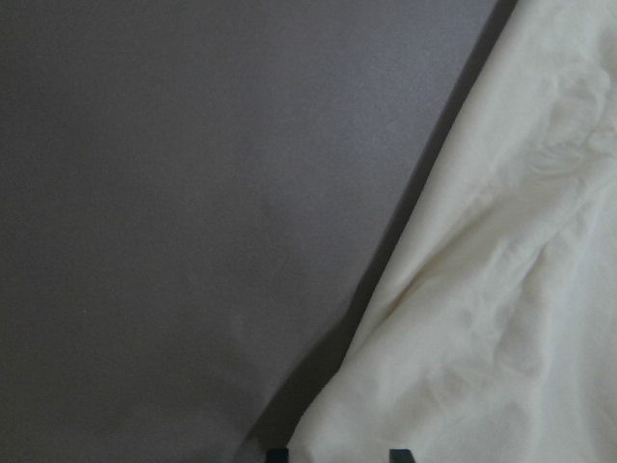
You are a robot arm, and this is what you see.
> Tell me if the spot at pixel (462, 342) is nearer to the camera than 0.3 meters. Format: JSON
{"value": true}
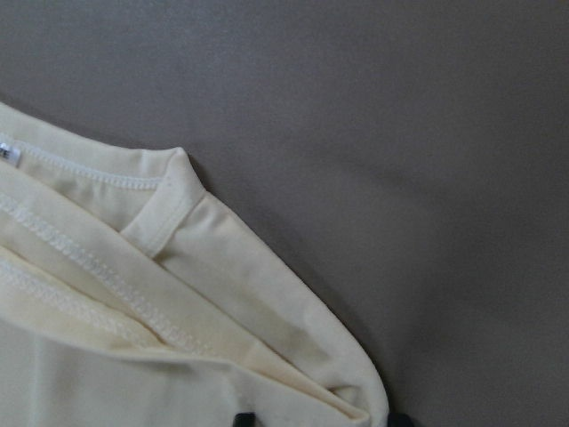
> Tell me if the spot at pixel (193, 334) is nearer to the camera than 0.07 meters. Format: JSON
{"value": false}
